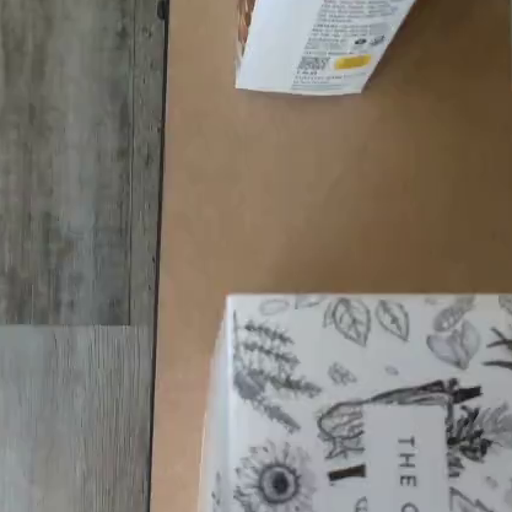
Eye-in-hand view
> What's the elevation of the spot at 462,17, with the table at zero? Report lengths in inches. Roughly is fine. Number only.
0
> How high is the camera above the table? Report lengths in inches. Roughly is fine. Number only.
13
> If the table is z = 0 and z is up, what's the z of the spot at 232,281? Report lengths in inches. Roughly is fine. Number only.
0
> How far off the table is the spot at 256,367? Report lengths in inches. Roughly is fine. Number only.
7
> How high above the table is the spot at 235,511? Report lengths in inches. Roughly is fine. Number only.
7
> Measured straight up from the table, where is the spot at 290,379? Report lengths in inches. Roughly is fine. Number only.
7
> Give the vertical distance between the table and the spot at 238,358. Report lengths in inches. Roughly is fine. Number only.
7
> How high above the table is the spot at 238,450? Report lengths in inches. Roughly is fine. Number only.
7
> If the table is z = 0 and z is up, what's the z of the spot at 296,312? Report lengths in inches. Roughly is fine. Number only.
7
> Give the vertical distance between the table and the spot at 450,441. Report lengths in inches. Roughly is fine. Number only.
7
